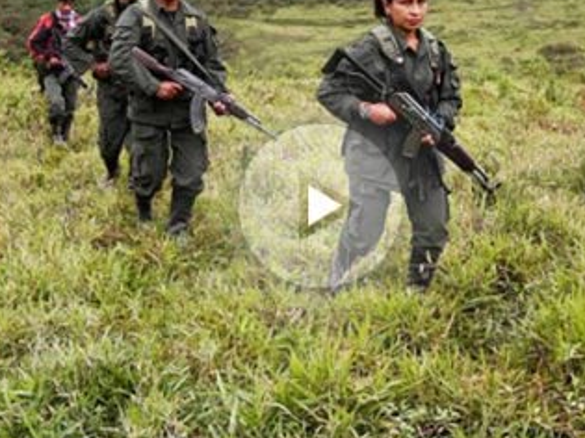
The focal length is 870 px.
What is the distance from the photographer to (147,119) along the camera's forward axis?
7.06 metres

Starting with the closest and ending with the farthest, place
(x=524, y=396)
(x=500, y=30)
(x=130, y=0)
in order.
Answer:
(x=524, y=396)
(x=130, y=0)
(x=500, y=30)

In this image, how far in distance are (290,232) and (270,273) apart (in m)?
1.31

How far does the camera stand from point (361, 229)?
18.7ft

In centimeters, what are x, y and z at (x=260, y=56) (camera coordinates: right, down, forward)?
(-172, -891, 4762)

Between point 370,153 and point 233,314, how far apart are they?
148 centimetres

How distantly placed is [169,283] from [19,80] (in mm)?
13925

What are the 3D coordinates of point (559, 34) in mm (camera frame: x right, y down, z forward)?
(16306, -11263, 52411)

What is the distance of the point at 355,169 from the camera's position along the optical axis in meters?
5.69

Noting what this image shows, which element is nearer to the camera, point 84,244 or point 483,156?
point 84,244

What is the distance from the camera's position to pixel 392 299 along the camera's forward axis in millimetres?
4978

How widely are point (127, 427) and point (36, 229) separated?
3465mm

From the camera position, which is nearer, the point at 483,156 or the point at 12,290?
the point at 12,290

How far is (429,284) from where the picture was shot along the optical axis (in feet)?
17.8

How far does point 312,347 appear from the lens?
448cm

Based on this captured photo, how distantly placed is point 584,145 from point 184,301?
6.46 metres

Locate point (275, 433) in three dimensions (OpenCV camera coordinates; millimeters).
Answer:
(-73, 952, 3884)

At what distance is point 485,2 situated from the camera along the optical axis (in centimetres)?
7787

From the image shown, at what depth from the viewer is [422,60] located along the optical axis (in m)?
5.52

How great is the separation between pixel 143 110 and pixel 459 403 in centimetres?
401

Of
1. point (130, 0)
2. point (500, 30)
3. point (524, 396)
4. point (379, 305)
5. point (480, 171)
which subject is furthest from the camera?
point (500, 30)

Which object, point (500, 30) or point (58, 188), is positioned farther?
point (500, 30)

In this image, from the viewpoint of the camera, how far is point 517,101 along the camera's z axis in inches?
639
